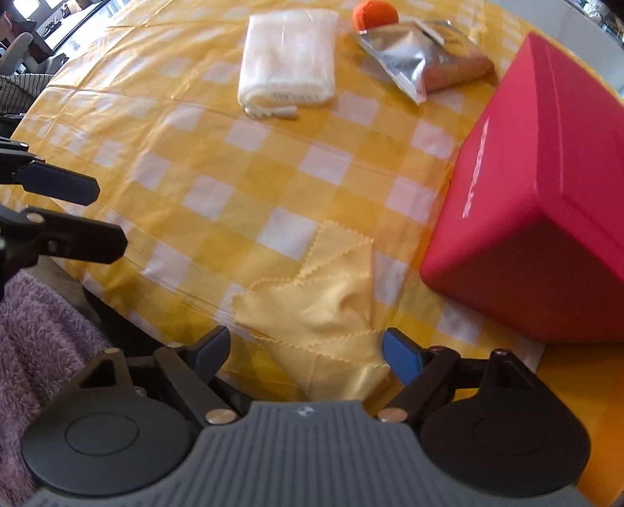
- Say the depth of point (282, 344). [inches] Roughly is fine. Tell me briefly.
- Approximately 6 in.
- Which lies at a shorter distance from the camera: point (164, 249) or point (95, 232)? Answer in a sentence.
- The nearer one is point (95, 232).
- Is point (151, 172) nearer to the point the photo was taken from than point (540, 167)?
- No
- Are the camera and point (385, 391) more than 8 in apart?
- No
